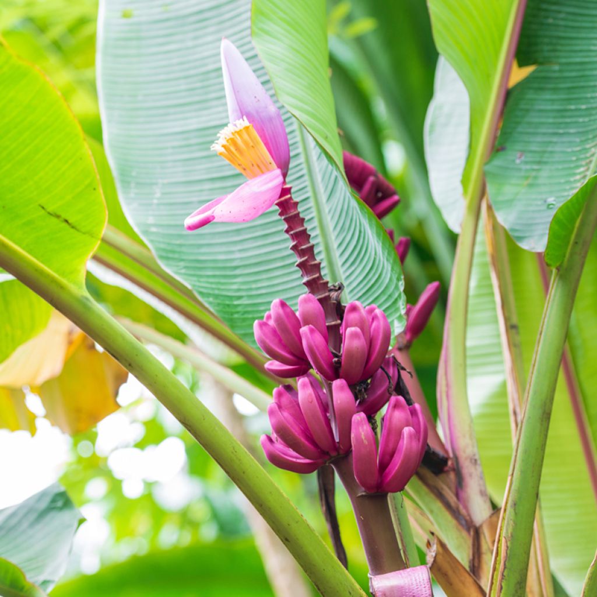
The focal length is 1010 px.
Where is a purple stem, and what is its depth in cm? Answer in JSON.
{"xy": [309, 263], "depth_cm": 76.4}
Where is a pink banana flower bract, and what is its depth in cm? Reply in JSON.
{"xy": [247, 146], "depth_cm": 75.8}
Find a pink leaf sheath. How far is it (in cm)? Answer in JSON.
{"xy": [253, 104], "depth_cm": 76.4}
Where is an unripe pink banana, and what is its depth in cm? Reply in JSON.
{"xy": [364, 453], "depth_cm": 70.7}
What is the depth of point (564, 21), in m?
1.01
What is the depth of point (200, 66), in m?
1.05
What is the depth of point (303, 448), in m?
0.74
